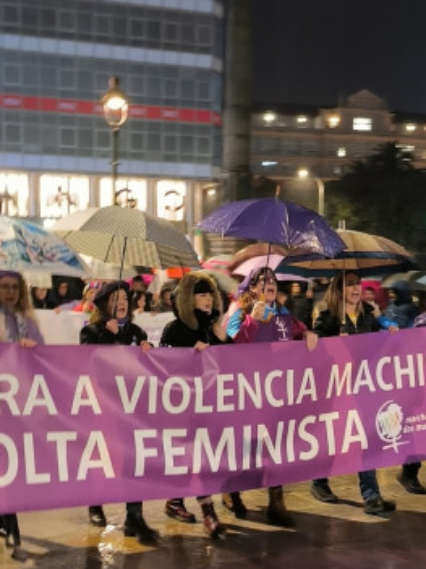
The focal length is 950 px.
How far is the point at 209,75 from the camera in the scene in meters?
79.5

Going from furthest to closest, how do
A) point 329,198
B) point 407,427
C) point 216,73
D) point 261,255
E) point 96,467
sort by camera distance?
point 216,73 > point 329,198 > point 261,255 > point 407,427 > point 96,467

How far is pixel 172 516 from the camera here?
7.33m

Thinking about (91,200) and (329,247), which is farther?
(91,200)

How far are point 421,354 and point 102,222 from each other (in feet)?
10.8

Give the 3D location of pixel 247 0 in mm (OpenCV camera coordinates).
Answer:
(2577, -21784, 75182)

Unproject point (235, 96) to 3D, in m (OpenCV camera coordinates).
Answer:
(1.73, -14.61, 75.53)

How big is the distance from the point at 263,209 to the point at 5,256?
211 cm

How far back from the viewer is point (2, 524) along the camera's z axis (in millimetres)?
6309

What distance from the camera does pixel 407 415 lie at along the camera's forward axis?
7354 millimetres

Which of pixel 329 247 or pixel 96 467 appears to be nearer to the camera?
pixel 96 467

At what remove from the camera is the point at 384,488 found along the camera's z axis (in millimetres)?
8421

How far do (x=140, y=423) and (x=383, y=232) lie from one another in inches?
2075

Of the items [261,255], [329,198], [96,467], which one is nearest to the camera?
[96,467]

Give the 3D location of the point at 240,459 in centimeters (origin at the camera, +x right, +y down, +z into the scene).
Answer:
(19, 120, 644)

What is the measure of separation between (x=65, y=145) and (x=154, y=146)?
7326 mm

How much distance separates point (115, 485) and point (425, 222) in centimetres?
5203

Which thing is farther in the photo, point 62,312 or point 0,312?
point 62,312

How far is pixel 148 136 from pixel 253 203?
228ft

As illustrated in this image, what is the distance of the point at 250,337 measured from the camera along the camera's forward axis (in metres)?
7.13

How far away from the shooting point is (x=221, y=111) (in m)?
81.1

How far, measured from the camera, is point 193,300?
6.69m

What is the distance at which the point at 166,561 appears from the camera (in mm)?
6177
